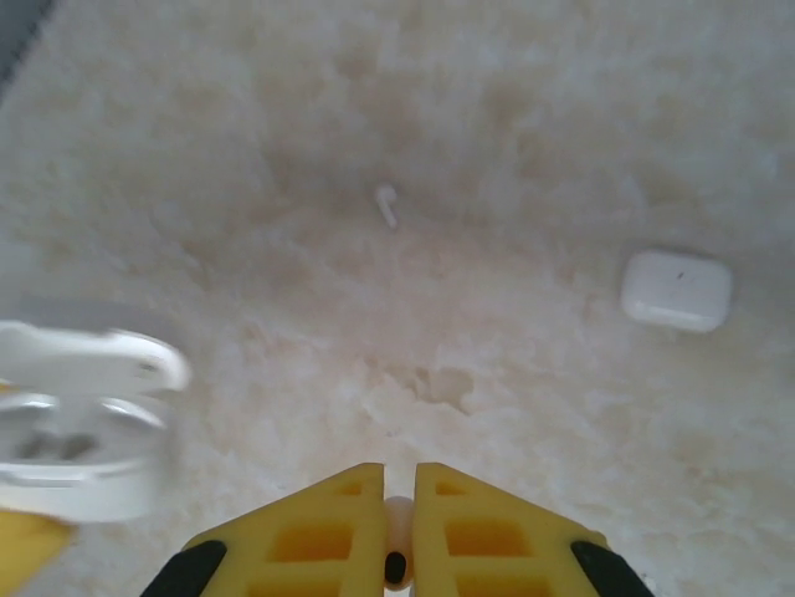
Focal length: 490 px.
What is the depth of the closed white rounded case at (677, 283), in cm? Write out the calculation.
True size ≈ 4.5 cm
Endpoints: (669, 326), (683, 254)
Size in pixels = √((683 - 669)² + (326 - 254)²) = 73 px
Depth = focal length × true size / size in pixels = 490 × 4.5 / 73 = 30.2 cm
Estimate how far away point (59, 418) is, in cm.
10.4
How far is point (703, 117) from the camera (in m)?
0.334
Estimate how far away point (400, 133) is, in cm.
38.0
